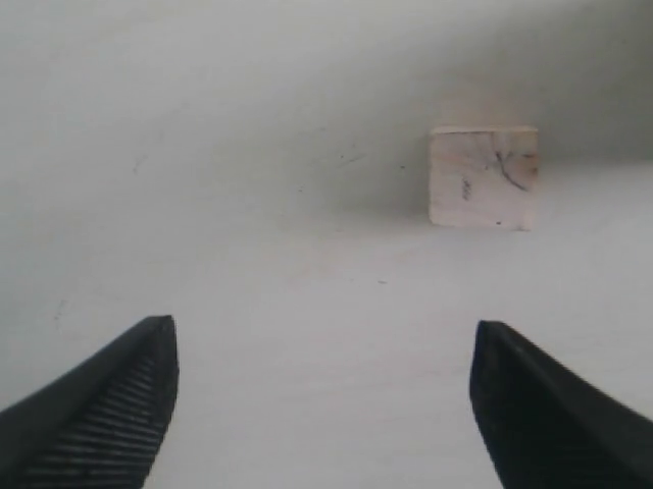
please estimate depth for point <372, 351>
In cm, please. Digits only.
27.3
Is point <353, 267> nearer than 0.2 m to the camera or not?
No
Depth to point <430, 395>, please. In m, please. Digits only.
0.269
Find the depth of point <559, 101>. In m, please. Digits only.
0.218
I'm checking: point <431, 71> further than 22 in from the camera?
No
